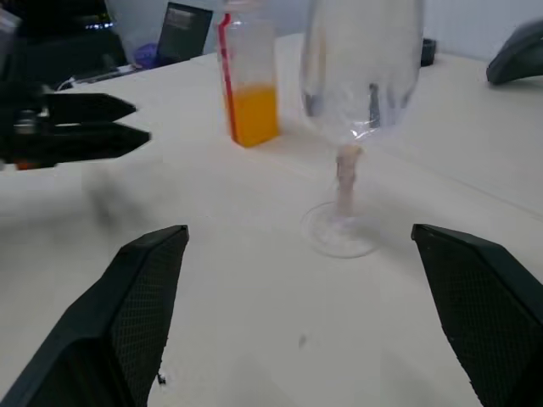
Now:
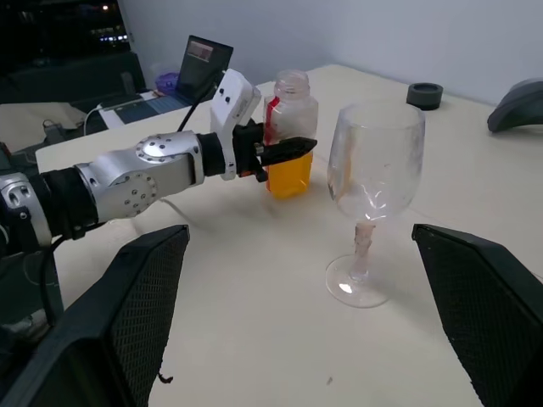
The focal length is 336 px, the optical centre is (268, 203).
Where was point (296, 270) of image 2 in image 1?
[269, 218]
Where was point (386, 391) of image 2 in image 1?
[373, 346]
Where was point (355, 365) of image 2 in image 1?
[335, 318]
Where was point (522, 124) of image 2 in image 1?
[523, 74]
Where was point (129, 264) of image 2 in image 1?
on the gripper
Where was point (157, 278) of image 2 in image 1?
on the gripper
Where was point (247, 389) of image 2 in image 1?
[200, 348]
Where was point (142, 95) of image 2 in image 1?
[118, 68]
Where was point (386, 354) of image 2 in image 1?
[373, 306]
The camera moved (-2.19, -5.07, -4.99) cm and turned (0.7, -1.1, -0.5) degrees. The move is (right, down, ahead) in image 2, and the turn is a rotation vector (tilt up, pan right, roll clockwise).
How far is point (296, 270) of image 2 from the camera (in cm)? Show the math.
Same point in image 1: (269, 218)
Lens distortion: small
With the camera's turn undone = (269, 218) rotated by (-0.7, 1.1, 0.5) degrees = (275, 222)
Parallax in y = 222 - 270 = -48 px
Pixels from centre = 222 - 203 = 19 px
Depth = (focal length * move down - pixels from centre * move ahead) / parallax = (336 * (-5.07) - 19 * (-4.99)) / (-48) = (-1703.52 - (-94.81)) / (-48) = -1608.71 / (-48) = 33.5 cm
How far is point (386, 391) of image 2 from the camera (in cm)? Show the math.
Same point in image 1: (373, 346)
Lens distortion: small
With the camera's turn undone = (373, 346) rotated by (-0.7, 1.1, 0.5) degrees = (379, 353)
Parallax in y = 353 - 391 = -38 px
Pixels from centre = 353 - 203 = 150 px
Depth = (focal length * move down - pixels from centre * move ahead) / parallax = (336 * (-5.07) - 150 * (-4.99)) / (-38) = (-1703.52 - (-748.5)) / (-38) = -955.02 / (-38) = 25.1 cm
